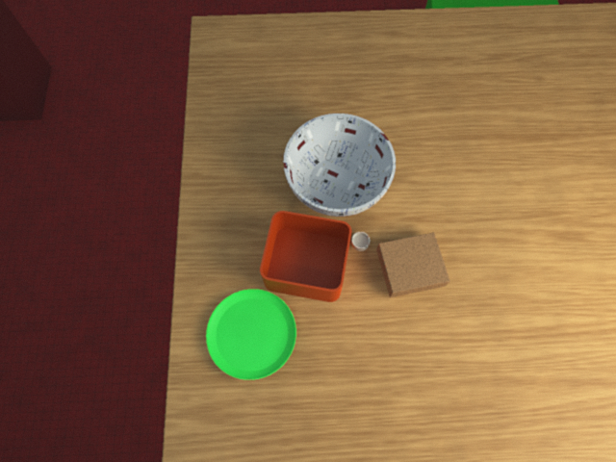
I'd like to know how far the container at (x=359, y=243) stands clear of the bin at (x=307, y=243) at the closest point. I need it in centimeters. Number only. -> 0.6
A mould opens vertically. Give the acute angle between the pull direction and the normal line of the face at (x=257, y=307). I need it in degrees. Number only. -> 0
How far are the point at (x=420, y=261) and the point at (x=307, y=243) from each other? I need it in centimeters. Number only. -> 19.8
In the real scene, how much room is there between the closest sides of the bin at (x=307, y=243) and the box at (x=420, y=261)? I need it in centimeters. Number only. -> 5.0
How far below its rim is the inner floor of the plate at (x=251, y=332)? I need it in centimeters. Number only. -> 0.9
